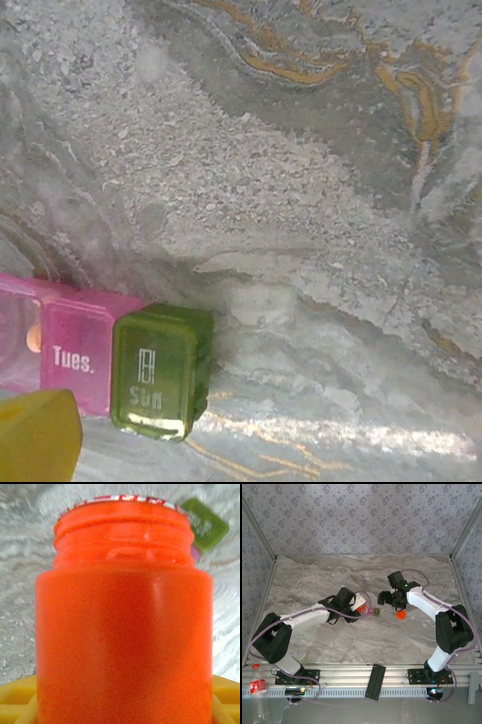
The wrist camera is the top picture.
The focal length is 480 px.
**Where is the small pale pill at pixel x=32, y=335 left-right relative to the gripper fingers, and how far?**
Left by 0.093 meters.

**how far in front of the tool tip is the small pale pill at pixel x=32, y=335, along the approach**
About 0.075 meters.

